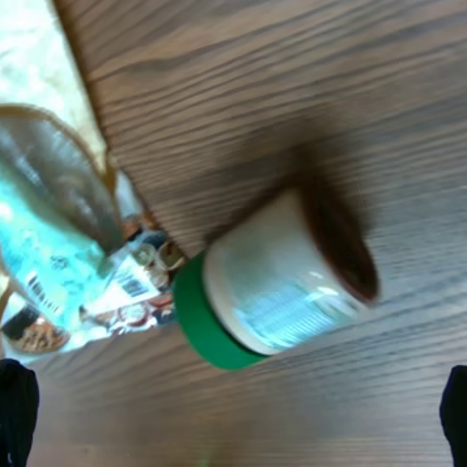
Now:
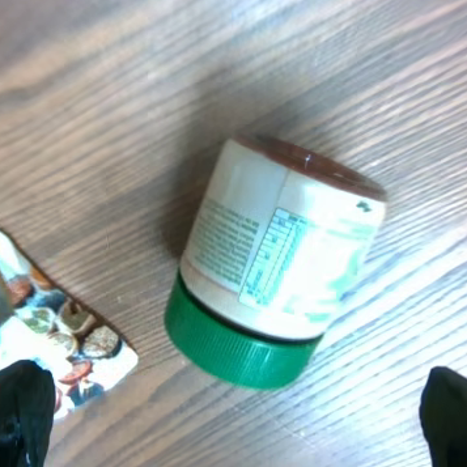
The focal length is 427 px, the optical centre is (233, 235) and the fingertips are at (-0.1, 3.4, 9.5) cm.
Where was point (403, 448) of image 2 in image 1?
[425, 435]
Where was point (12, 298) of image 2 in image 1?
[126, 233]
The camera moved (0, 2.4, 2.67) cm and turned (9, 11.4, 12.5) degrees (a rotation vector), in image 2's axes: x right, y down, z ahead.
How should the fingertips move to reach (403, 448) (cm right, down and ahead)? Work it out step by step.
In image 1: (425, 435)
Lens distortion: small, but the point shifts too little to triangulate reliably
Depth by eye ≈ 25.2 cm
Right of the camera ≈ 10.2 cm
Down from the camera ≈ 12.7 cm
Offset = (right, down, depth) - fingertips = (10.2, 12.7, 25.2) - (-0.1, 3.4, 9.5) = (10.3, 9.3, 15.7) cm
Would the fingertips close on that exact spot? no
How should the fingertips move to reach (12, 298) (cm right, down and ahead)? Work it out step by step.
In image 1: (126, 233)
Lens distortion: small
Corrected for the turn = (126, 233) rotated by (-9, -11.4, -12.5) degrees = (38, 338)
Parallax in y = 338 - 298 = 40 px
Pixels from centre = 338 - 235 = 103 px
Depth = (focal length · move down - pixels from centre · move ahead) / parallax = (427 · 2.4 - 103 · 2.67) / 40 = (1024.8 - 275.01) / 40 = 749.79 / 40 = 18.7 cm
Right of the camera = (x - centre x) · depth / focal length = (12 - 233) · 18.7 / 427 = -9.7 cm
Down from the camera = (y - centre y) · depth / focal length = (298 - 235) · 18.7 / 427 = 2.8 cm
Offset = (right, down, depth) - fingertips = (-9.7, 2.8, 18.7) - (-0.1, 3.4, 9.5) = (-9.6, -0.6, 9.2) cm
Would the fingertips close on that exact spot? no
